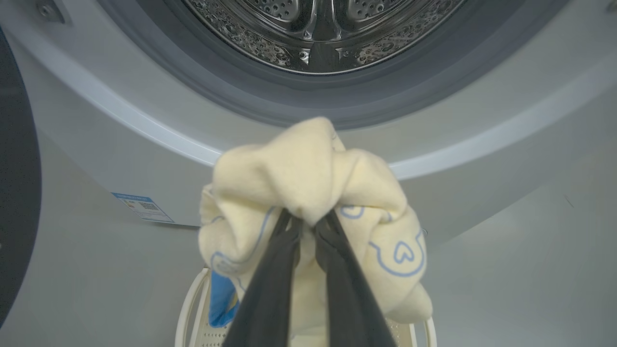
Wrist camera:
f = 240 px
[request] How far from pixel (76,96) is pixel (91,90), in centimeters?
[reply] 1.3 cm
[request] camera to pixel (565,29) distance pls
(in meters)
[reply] 0.148 m
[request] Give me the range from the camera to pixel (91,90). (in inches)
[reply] 8.1 in
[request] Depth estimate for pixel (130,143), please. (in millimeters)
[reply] 253 mm
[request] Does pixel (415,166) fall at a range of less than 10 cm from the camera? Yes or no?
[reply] No
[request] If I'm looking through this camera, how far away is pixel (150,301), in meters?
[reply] 0.391 m
